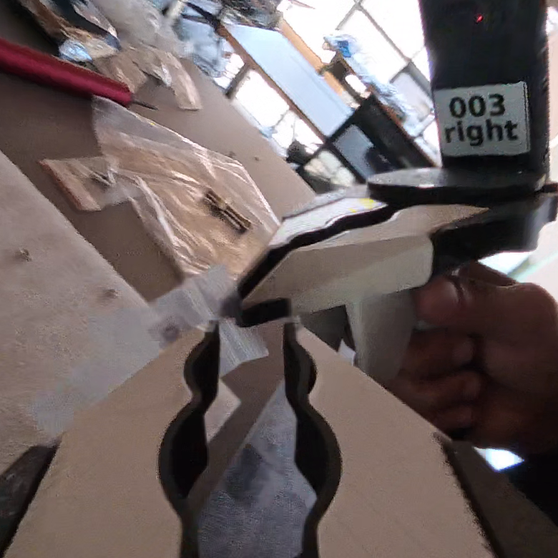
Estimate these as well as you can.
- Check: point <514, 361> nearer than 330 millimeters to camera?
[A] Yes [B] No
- A
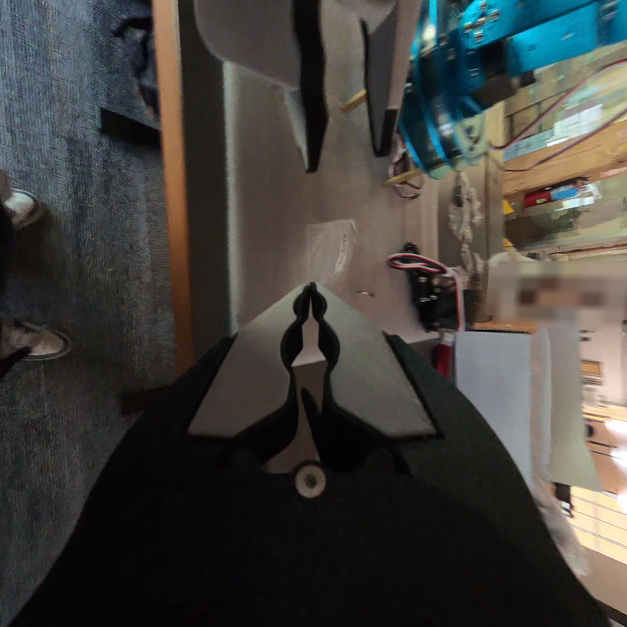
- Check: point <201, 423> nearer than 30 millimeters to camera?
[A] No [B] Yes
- A
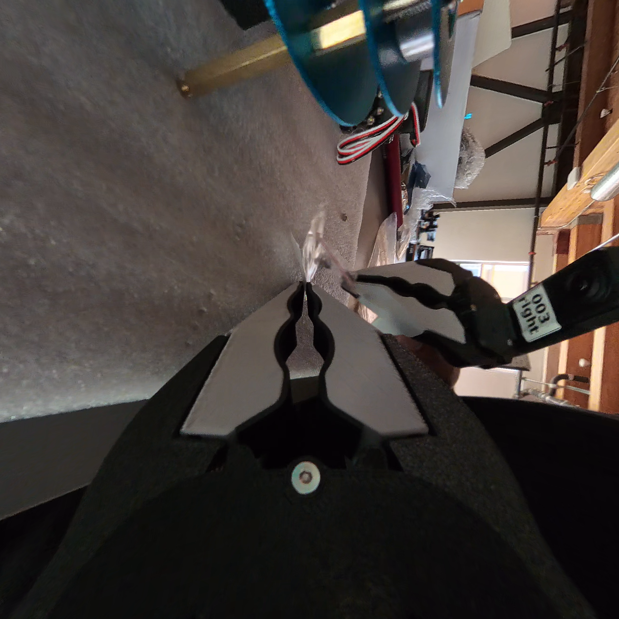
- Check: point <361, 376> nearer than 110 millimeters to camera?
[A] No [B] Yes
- B
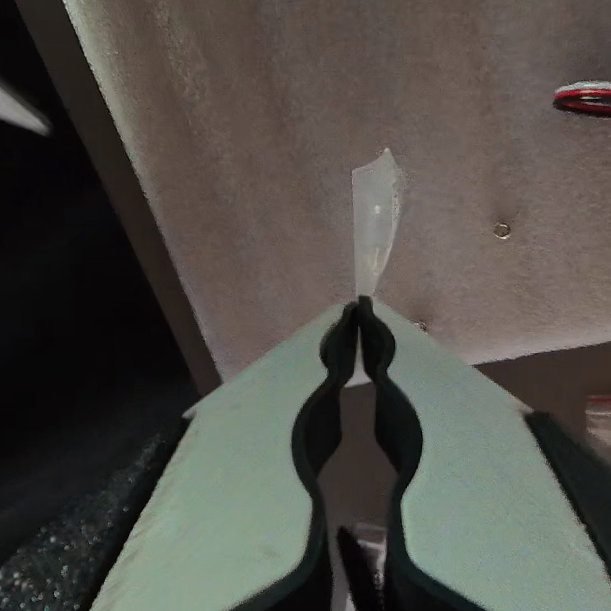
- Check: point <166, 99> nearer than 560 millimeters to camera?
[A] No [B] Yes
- B
